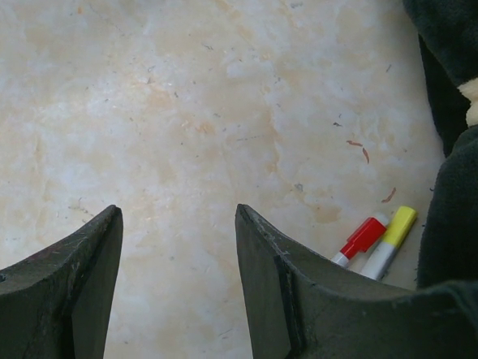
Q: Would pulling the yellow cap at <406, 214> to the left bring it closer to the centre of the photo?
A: yes
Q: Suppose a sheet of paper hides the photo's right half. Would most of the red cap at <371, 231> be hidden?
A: yes
